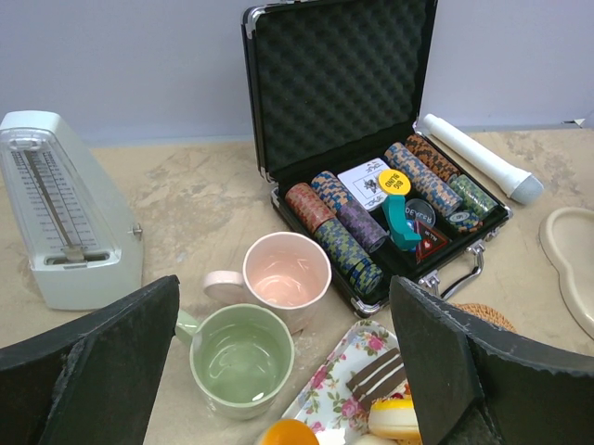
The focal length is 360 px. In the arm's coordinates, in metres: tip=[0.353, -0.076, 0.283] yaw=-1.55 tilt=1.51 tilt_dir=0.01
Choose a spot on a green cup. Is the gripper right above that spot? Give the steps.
Green cup: at (242, 349)
Spot straight below the gripper: (259, 405)
Gap right in the image ≈ -0.020 m
Gap up in the image ≈ 0.060 m
Image right, in the arm's axes = (cos(yaw), sin(yaw)) = (cos(-1.55), sin(-1.55)) = (0.021, -1.000)
Image up, in the arm's axes = (-sin(yaw), cos(yaw)) = (1.000, 0.021)
Move = gap right · image right + gap up · image up = -0.020 · (0.021, -1.000) + 0.060 · (1.000, 0.021) = (0.060, 0.021) m
Goal = tip + move = (0.353, -0.076) + (0.060, 0.021) = (0.413, -0.055) m
Distance to move = √(0.060² + 0.021²) = 0.064 m
Lined up (within 0.02 m)? 0.064 ≥ 0.02, so no
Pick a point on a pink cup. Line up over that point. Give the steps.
Pink cup: at (285, 277)
Spot straight below the gripper: (259, 405)
Gap right in the image ≈ 0.022 m
Gap up in the image ≈ 0.149 m
Image right, in the arm's axes = (cos(yaw), sin(yaw)) = (cos(-1.55), sin(-1.55)) = (0.021, -1.000)
Image up, in the arm's axes = (-sin(yaw), cos(yaw)) = (1.000, 0.021)
Move = gap right · image right + gap up · image up = 0.022 · (0.021, -1.000) + 0.149 · (1.000, 0.021) = (0.149, -0.019) m
Goal = tip + move = (0.353, -0.076) + (0.149, -0.019) = (0.502, -0.095) m
Distance to move = √(0.149² + (-0.019)²) = 0.150 m
Lined up before the move (within 0.02 m)? 0.150 ≥ 0.02, so no
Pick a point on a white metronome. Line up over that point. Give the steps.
White metronome: at (81, 232)
Spot straight below the gripper: (259, 405)
Gap right in the image ≈ -0.176 m
Gap up in the image ≈ 0.130 m
Image right, in the arm's axes = (cos(yaw), sin(yaw)) = (cos(-1.55), sin(-1.55)) = (0.021, -1.000)
Image up, in the arm's axes = (-sin(yaw), cos(yaw)) = (1.000, 0.021)
Move = gap right · image right + gap up · image up = -0.176 · (0.021, -1.000) + 0.130 · (1.000, 0.021) = (0.126, 0.179) m
Goal = tip + move = (0.353, -0.076) + (0.126, 0.179) = (0.479, 0.103) m
Distance to move = √(0.126² + 0.179²) = 0.219 m
Lined up before the move (within 0.02 m)? 0.219 ≥ 0.02, so no
